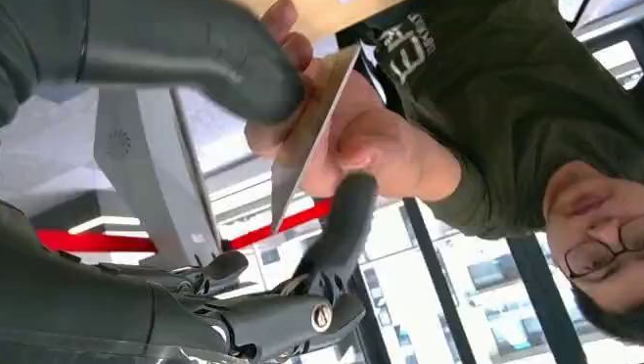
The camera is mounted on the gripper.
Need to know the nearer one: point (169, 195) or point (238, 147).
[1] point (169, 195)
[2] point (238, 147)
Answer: 1
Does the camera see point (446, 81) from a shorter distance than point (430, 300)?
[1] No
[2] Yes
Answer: 2
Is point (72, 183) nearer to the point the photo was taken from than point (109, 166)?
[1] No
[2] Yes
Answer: 1
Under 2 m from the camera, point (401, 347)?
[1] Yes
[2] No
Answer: 2
